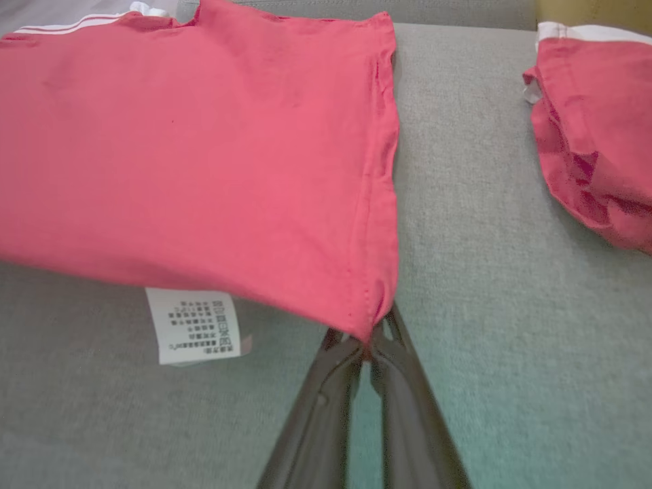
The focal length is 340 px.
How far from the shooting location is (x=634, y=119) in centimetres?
15.4

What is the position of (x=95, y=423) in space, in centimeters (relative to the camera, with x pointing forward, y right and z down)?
(14.0, -9.5, 7.4)

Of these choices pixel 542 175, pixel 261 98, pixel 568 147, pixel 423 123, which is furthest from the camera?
pixel 261 98

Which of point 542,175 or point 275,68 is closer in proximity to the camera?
point 542,175

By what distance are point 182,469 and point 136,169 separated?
16.7 cm

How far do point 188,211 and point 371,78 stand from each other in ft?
0.504

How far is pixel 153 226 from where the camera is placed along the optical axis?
188 mm

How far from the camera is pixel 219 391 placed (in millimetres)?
139

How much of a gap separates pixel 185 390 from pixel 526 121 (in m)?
0.248

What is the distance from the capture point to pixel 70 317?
16.5 centimetres

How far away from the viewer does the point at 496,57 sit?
10.64 inches

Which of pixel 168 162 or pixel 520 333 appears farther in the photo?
pixel 168 162

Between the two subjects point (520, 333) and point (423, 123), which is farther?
point (423, 123)

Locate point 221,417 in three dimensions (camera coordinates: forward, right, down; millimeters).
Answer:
(134, -42, 70)

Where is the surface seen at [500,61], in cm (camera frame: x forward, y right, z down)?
(26.5, 14.1, -14.8)

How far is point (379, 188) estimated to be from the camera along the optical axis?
18.1 cm

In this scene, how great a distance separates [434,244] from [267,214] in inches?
3.53

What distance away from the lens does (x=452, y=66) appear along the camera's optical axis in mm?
261

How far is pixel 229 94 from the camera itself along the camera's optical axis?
25.0 centimetres

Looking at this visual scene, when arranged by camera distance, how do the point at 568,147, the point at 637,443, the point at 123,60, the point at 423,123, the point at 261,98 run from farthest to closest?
1. the point at 123,60
2. the point at 261,98
3. the point at 423,123
4. the point at 568,147
5. the point at 637,443

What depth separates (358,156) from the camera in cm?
20.4

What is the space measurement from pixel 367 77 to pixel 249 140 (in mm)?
95

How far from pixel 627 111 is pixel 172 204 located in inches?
9.67
